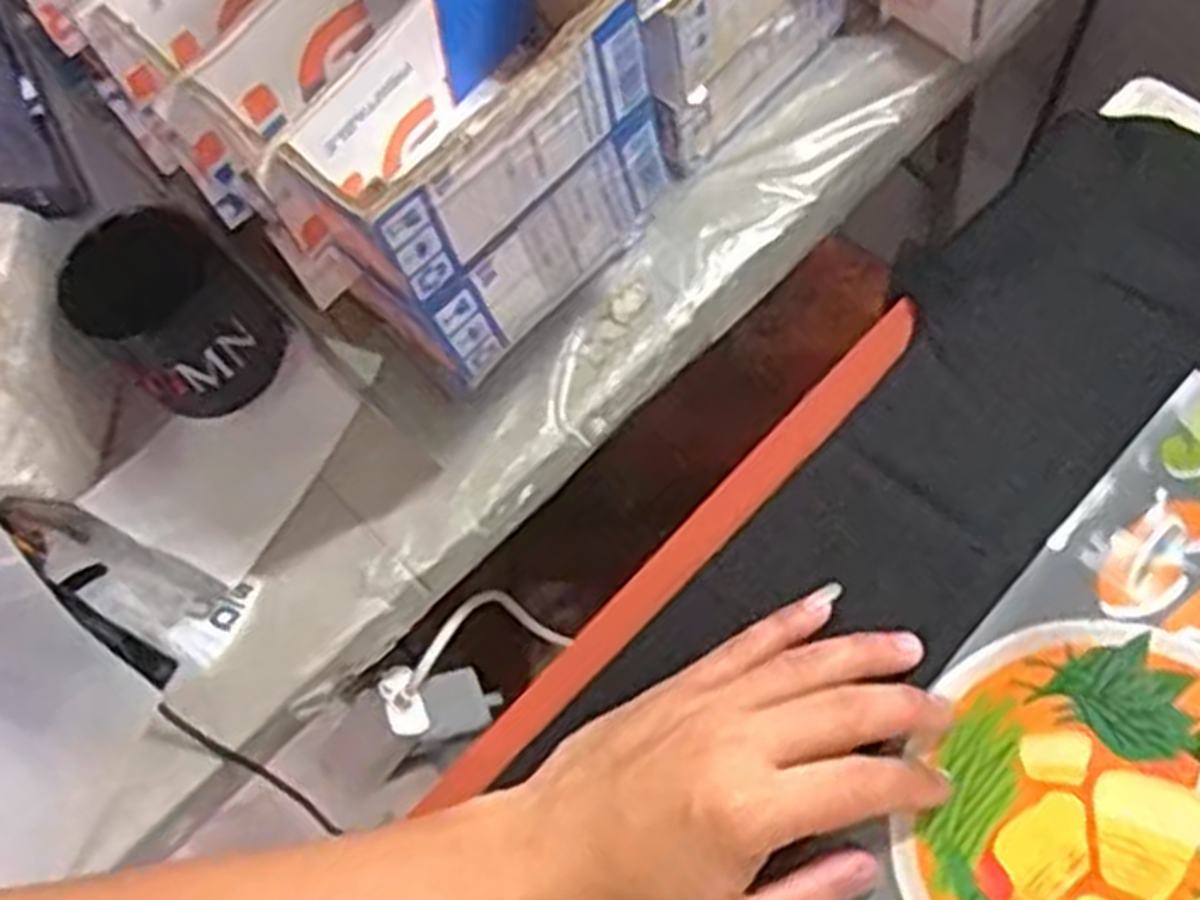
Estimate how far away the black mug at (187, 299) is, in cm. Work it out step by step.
Opposite edges: (88, 229), (268, 389)
True size ≈ 13.0 cm
Size in pixels = √((268 - 88)² + (389 - 229)²) = 241 px
Focal length ≈ 1230 px
Distance from the camera = focal length × true size / size in pixels = 1230 × 13.0 / 241 = 66.3 cm
